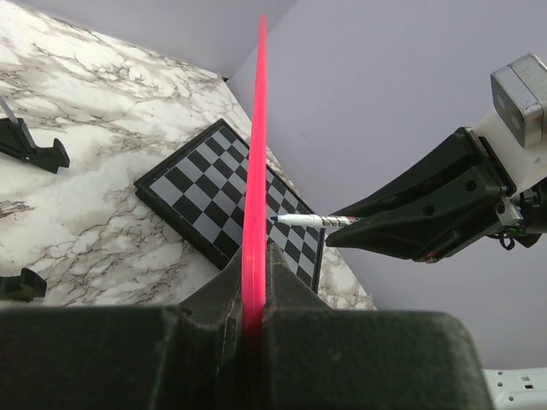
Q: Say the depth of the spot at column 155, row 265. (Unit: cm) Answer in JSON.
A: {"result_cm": 37.8}
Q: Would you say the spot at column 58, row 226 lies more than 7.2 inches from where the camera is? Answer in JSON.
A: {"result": true}
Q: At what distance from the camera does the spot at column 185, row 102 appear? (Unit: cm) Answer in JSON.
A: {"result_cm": 64.2}
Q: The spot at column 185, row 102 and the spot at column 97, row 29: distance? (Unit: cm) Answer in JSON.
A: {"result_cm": 18.2}
